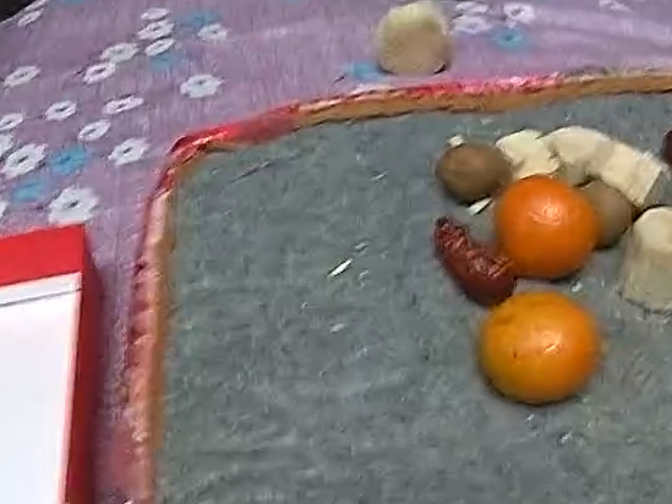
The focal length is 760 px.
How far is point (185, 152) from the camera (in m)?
0.313
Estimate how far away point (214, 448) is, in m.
0.205
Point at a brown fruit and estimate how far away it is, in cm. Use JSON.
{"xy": [474, 171], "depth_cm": 25.9}
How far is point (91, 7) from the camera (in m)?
0.494
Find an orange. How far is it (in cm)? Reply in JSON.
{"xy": [535, 343], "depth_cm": 19.0}
